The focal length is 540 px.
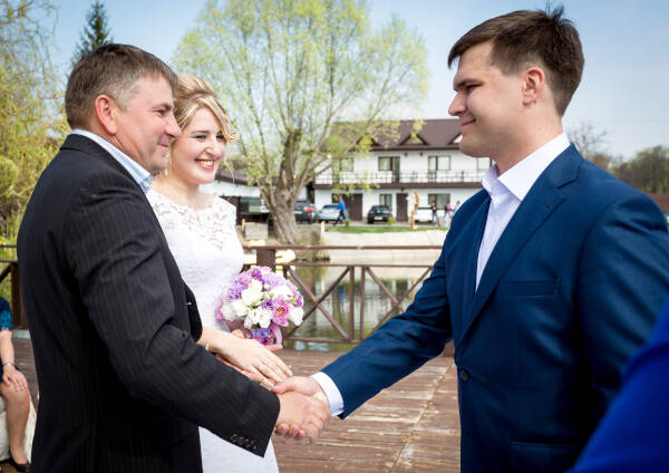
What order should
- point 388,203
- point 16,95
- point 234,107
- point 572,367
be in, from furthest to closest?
point 388,203, point 234,107, point 16,95, point 572,367

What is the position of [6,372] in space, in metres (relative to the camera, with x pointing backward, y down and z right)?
(-3.54, 0.89, -2.17)

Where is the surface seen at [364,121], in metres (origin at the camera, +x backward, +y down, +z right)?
(-25.78, -5.54, 1.42)

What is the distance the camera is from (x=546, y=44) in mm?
1602

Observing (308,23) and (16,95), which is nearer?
(16,95)

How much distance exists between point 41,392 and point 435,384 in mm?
4450

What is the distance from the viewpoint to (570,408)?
140 cm

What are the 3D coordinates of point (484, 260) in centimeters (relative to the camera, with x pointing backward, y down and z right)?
(-168, 8, 47)

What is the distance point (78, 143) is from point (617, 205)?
4.70ft

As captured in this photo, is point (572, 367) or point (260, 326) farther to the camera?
point (260, 326)

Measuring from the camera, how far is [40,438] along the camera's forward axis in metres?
1.46

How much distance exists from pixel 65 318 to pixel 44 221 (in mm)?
250

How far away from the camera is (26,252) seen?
4.59ft

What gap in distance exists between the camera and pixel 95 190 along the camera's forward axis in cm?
134

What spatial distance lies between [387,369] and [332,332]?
8.84 m

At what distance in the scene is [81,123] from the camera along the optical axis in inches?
61.7

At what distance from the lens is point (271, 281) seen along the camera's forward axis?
272 centimetres

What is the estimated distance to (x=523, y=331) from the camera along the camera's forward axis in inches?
55.8

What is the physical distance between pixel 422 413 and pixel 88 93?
3.83m

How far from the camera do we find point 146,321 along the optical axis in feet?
4.27

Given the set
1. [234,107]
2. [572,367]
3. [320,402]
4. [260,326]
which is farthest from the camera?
[234,107]

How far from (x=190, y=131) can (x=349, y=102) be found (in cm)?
2291

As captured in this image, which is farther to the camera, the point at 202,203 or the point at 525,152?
the point at 202,203
